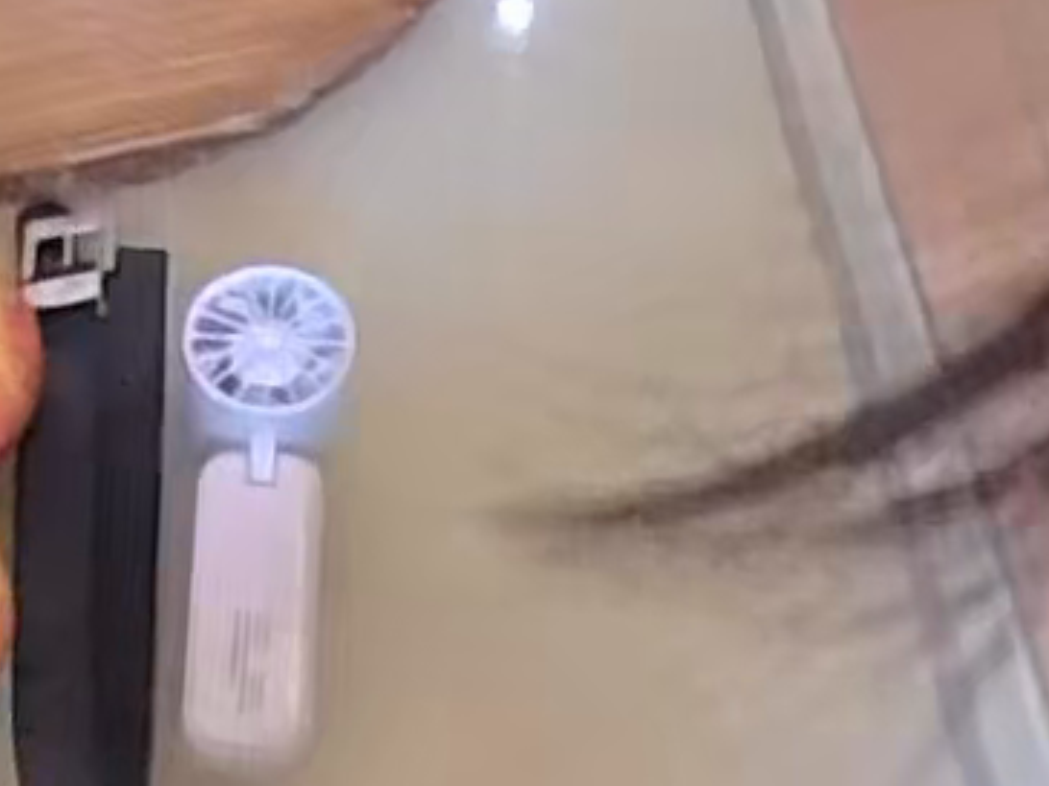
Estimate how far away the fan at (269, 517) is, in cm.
55.2
